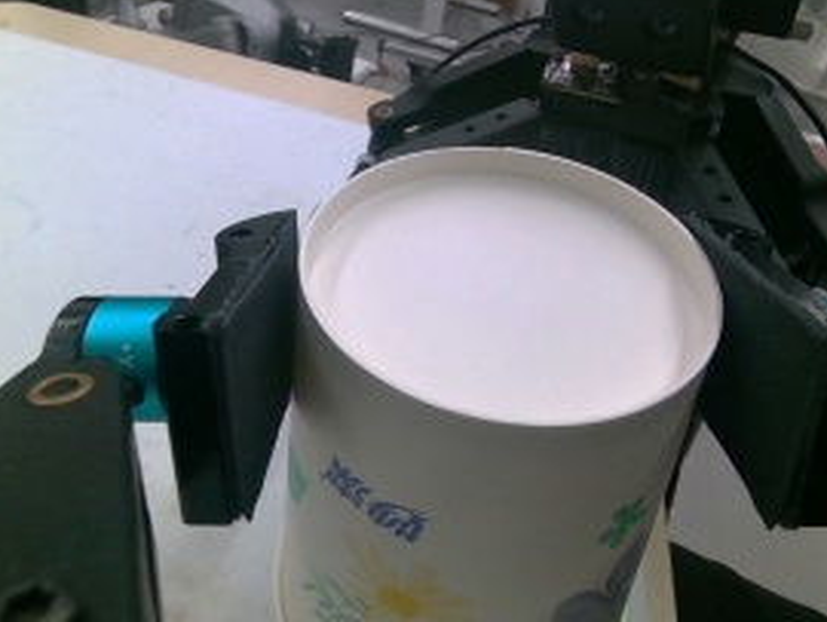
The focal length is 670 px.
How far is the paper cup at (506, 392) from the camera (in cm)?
8.5
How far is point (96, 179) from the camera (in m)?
0.373
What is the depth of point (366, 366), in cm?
7.8
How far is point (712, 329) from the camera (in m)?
0.084
